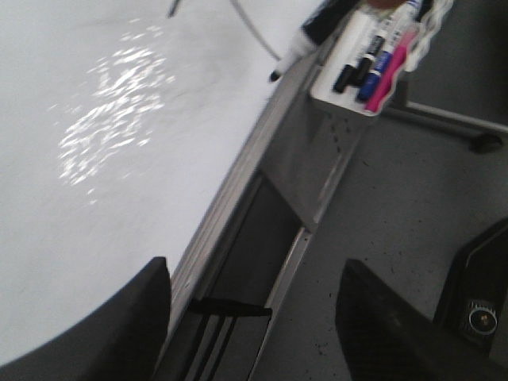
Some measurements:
The marker at [320, 25] lies roughly 13cm from the fingertips.
